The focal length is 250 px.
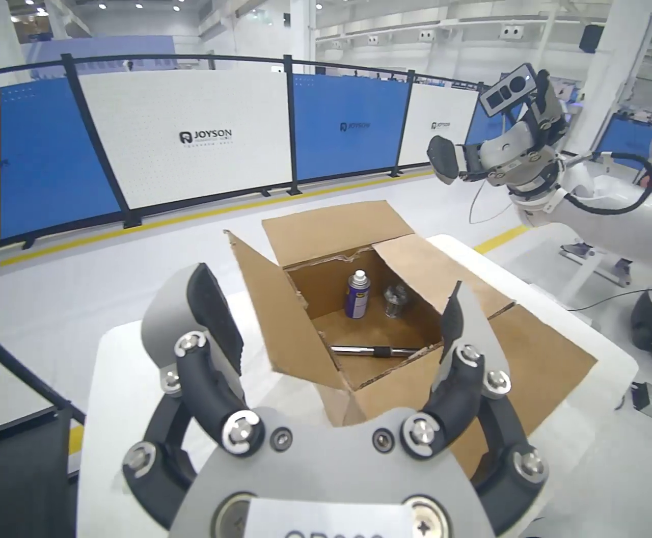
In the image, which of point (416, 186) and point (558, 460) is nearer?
point (558, 460)

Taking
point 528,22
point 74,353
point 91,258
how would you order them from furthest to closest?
1. point 528,22
2. point 91,258
3. point 74,353

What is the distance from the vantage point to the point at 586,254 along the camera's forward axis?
72.23 inches

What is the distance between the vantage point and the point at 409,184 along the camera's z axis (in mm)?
3047

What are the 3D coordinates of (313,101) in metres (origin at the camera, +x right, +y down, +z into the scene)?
(-0.177, -1.538, 2.186)

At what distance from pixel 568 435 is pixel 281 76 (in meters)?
2.58

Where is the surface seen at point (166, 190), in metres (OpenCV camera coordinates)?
(-1.389, -0.653, 1.980)

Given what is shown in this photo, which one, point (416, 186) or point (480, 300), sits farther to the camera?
point (416, 186)

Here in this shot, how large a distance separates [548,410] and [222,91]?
2.43 metres

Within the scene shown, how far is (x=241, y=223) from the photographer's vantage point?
2048 mm

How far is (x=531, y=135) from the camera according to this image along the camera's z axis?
9.33 inches

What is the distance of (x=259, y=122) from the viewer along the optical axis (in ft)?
6.75

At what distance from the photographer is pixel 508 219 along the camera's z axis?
239.4cm

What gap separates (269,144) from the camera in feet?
7.23

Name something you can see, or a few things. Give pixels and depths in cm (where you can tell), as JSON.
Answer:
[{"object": "small clear jar", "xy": [395, 299]}, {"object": "dark grip", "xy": [376, 351], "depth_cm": 45.2}, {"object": "blue spray can", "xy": [356, 295], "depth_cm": 47.9}]

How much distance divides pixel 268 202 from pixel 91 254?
1439 millimetres

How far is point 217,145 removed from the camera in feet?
6.53

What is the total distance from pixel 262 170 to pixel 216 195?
0.48 meters
